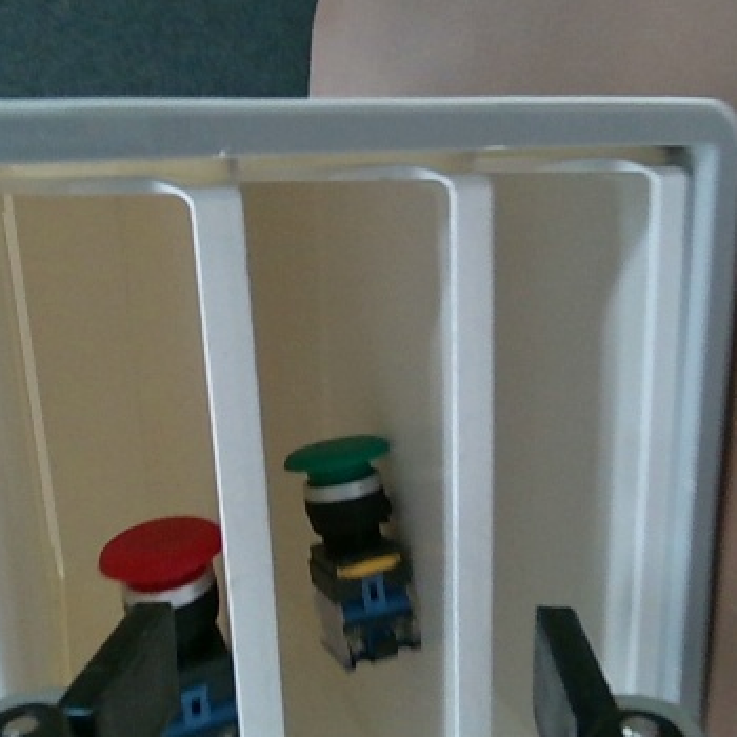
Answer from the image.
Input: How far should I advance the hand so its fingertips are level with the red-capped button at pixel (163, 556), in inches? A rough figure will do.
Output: 4 inches.
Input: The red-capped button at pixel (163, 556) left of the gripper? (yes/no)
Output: Yes
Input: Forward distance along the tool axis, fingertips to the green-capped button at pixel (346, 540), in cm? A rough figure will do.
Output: Something like 13 centimeters.
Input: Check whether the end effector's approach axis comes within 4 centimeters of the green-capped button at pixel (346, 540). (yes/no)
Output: Yes
